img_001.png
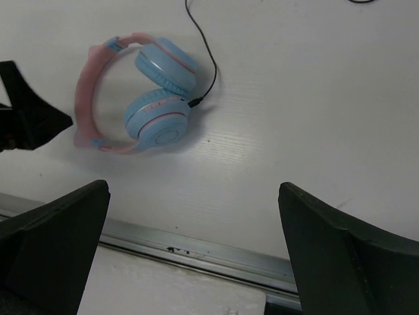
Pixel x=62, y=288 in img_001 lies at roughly 10.2 cm from the camera.
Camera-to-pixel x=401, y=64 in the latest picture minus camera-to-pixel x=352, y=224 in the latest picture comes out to 26.7 cm.
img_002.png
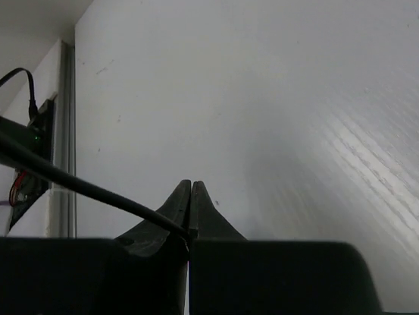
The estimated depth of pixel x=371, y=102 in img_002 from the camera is 15.1 cm.
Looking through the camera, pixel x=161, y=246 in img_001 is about 42.9 cm away.
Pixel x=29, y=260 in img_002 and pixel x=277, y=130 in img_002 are 16.4 cm apart.
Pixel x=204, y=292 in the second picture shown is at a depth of 3.0 cm.
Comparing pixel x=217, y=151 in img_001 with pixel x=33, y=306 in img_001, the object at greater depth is pixel x=217, y=151 in img_001.
